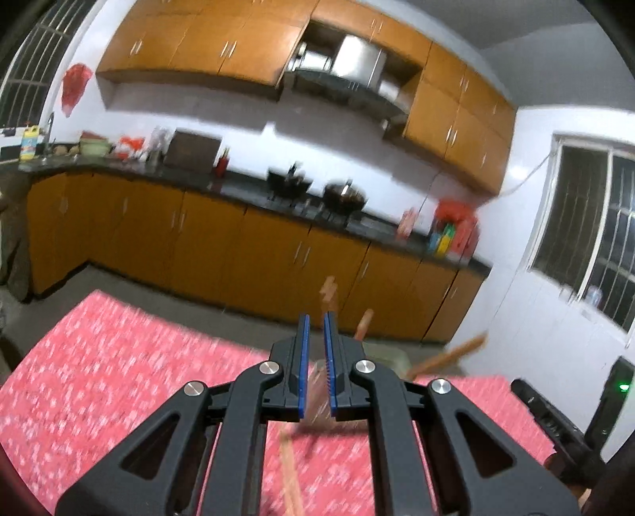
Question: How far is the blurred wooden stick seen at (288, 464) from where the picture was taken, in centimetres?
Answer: Approximately 24.1 centimetres.

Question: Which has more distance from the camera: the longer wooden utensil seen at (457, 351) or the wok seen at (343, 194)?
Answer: The wok.

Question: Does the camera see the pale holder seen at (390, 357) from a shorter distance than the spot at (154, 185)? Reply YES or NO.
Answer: YES.

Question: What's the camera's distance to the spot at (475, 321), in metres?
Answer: 1.722 metres or so.

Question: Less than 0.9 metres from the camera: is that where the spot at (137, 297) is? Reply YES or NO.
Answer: NO.

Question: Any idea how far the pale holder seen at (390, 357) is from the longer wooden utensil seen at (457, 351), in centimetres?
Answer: Somewhere around 11.5 centimetres.

